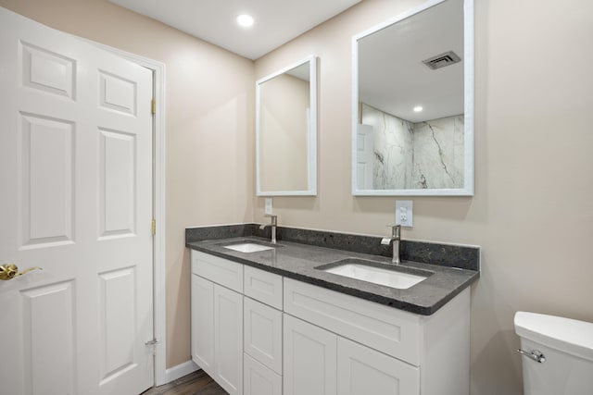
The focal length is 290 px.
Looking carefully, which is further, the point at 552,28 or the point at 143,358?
the point at 143,358

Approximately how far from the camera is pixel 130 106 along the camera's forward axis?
5.75ft

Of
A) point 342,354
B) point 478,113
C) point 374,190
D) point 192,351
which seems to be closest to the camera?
point 342,354

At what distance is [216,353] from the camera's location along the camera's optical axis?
1.80 meters

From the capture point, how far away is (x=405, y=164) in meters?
1.55

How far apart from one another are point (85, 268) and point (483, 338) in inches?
79.1

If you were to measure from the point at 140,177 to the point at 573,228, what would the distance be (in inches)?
85.3

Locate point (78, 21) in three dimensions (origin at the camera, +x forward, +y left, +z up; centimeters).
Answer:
(161, 122, 98)

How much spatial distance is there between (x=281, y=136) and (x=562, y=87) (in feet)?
5.29

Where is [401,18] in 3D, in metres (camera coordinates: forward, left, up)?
(1.53, -0.56, 0.96)

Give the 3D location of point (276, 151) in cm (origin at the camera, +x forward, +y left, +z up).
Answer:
(228, 16, 37)

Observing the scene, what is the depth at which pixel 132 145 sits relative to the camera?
1767 millimetres

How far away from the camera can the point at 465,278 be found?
47.4 inches

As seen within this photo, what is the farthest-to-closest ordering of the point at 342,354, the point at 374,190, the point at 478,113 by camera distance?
the point at 374,190, the point at 478,113, the point at 342,354

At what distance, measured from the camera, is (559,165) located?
3.73 feet

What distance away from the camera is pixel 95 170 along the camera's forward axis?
159cm

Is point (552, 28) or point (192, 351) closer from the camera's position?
point (552, 28)

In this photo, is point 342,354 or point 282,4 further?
point 282,4

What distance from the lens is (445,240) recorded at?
142 cm

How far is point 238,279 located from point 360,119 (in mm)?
1179

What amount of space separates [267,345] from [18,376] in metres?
1.14

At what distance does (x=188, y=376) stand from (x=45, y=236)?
1306 mm

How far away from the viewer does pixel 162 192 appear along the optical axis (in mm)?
1915
